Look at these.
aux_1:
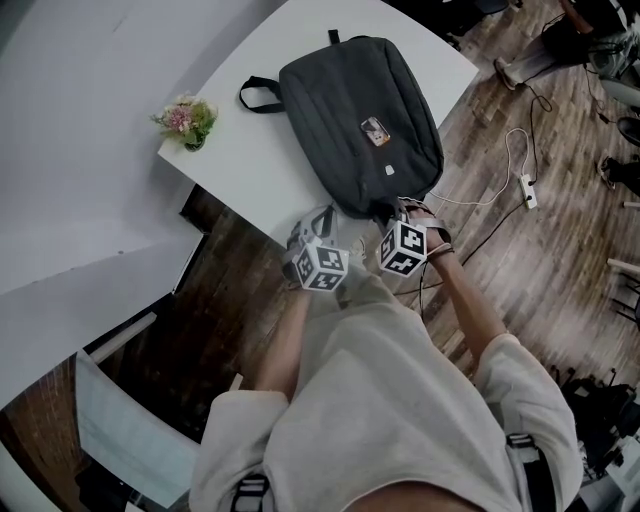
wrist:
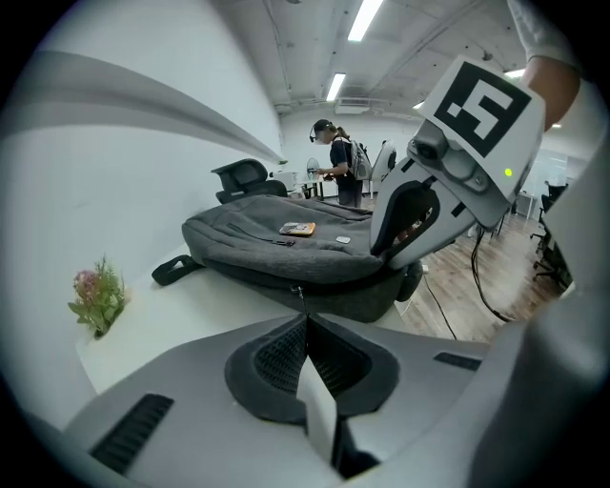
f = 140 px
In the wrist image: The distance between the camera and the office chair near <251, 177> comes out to 28.5 inches.
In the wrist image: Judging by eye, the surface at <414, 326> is 29.0 inches from the camera.
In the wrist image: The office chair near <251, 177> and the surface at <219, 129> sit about 32.3 inches from each other.
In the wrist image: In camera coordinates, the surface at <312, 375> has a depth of 3.8 inches.
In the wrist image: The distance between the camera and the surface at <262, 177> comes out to 28.8 inches.
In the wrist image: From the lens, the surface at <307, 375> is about 3.9 inches away.
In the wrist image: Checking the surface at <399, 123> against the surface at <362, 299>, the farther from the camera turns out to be the surface at <399, 123>.
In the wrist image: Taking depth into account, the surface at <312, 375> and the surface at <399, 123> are 244.5 inches apart.
